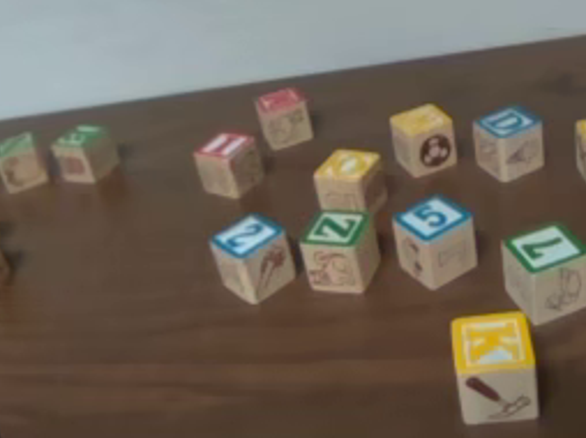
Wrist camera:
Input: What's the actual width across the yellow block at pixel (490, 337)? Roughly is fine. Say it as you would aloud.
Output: three centimetres
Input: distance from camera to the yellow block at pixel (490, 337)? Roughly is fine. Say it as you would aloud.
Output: thirty centimetres
